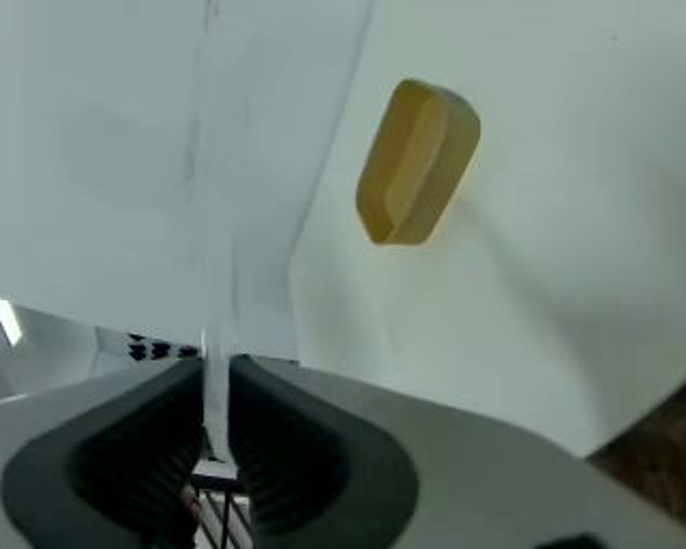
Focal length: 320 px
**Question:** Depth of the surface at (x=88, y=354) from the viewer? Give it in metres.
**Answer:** 3.395 m, roughly.

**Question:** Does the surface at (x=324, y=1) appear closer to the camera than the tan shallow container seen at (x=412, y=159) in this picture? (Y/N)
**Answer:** N

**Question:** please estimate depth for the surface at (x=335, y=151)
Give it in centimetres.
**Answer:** 62.0 cm from the camera.

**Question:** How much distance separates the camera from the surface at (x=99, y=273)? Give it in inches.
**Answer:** Somewhere near 28.7 in.

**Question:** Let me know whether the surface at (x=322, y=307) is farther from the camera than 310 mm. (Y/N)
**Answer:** Y

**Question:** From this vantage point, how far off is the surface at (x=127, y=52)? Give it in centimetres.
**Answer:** Close to 39.7 cm.

